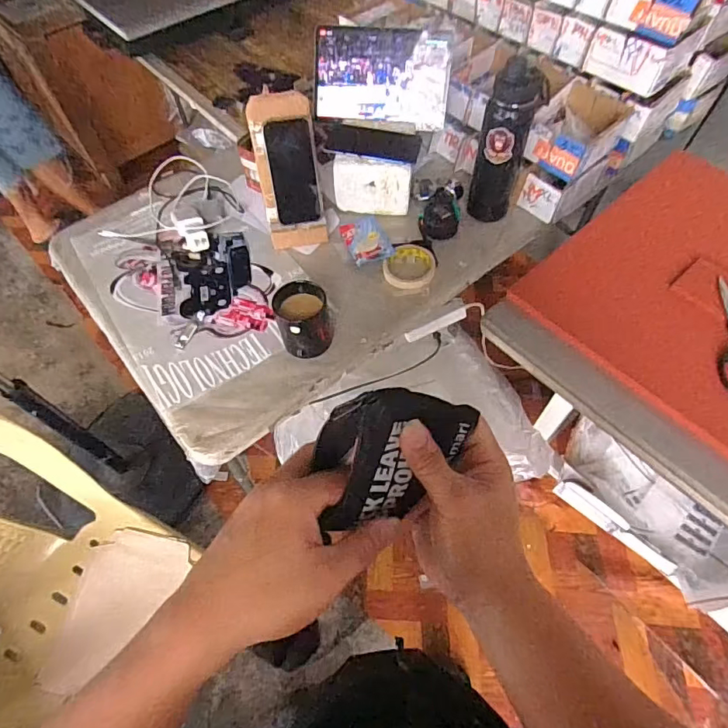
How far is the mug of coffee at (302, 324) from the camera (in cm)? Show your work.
Edge pixels: (292, 281), (316, 357)
True size parallel to the image plane ≈ 12.8 cm
Apparent size = √((316 − 292)² + (357 − 281)²) = 80 px
Focal length ≈ 490 px
Depth = focal length × true size / apparent size = 490 × 12.8 / 80 = 78.4 cm
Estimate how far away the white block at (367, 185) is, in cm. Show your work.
Edge pixels: (333, 185), (411, 185)
True size parallel to the image plane ≈ 14.8 cm
Apparent size = 411 − 333 = 78 px
Depth = focal length × true size / apparent size = 490 × 14.8 / 78 = 93.0 cm
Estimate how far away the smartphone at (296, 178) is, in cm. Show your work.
Edge pixels: (285, 120), (303, 223)
True size parallel to the image plane ≈ 18.4 cm
Apparent size = √((303 − 285)² + (223 − 120)²) = 105 px
Depth = focal length × true size / apparent size = 490 × 18.4 / 105 = 85.9 cm
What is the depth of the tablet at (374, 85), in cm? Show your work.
Edge pixels: (314, 78), (449, 78)
True size parallel to the image plane ≈ 25.8 cm
Apparent size = 449 − 314 = 135 px
Depth = focal length × true size / apparent size = 490 × 25.8 / 135 = 93.6 cm
